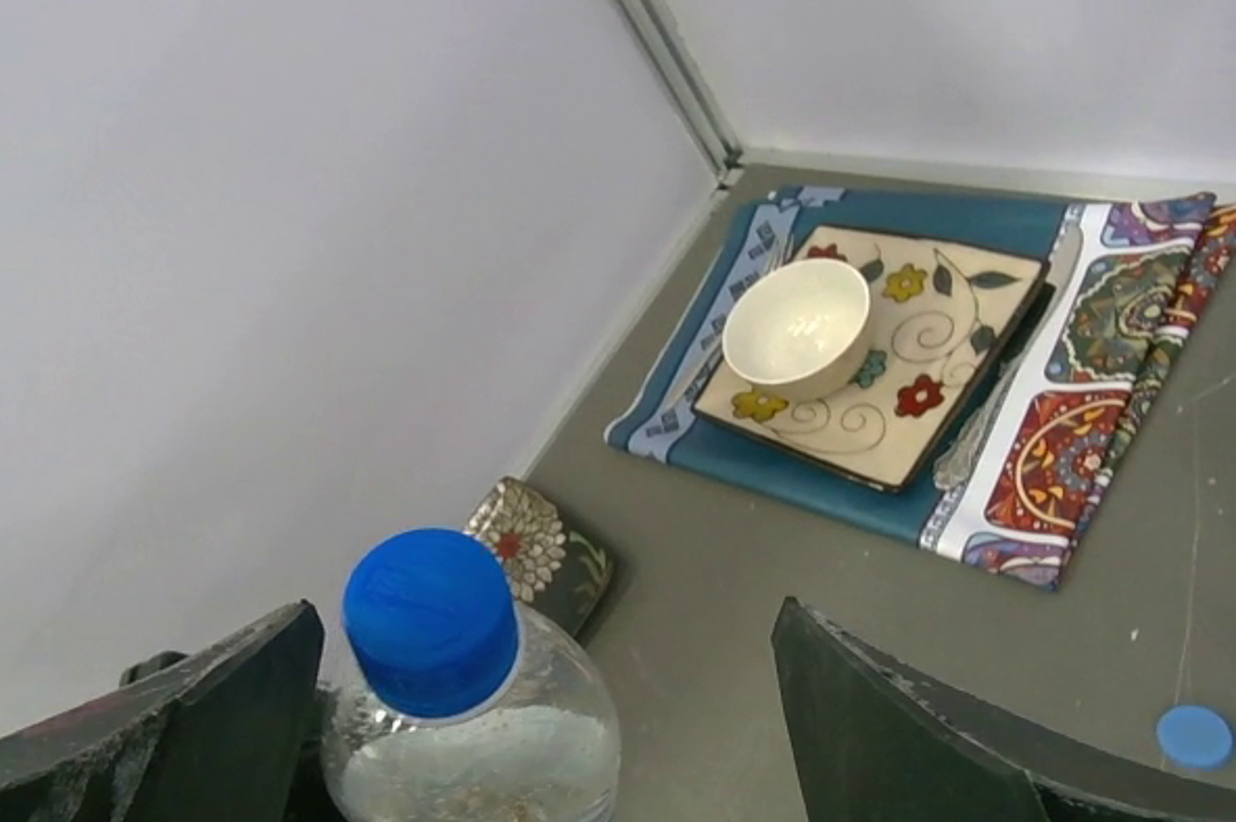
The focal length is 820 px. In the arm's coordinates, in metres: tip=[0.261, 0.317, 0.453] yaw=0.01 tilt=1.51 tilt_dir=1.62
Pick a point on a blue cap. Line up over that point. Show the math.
Blue cap: pixel (426, 606)
Spot straight below the gripper: (547, 618)
Offset right in the picture ~ -0.012 m
Offset up in the picture ~ -0.003 m
Picture right, in the arm's axes = (cos(yaw), sin(yaw)) = (cos(0.01), sin(0.01)) = (1.000, 0.010)
Picture up, in the arm's axes = (-sin(yaw), cos(yaw)) = (-0.010, 1.000)
Move = offset right * picture right + offset up * picture up = -0.012 * (1.000, 0.010) + (-0.003) * (-0.010, 1.000) = (-0.012, -0.003) m
Target = tip + move = (0.261, 0.317) + (-0.012, -0.003) = (0.249, 0.314) m
Distance to move = sqrt((-0.012)**2 + (-0.003)**2) = 0.012 m
Already lined up (within 0.02 m)? 0.012 < 0.02, so yes
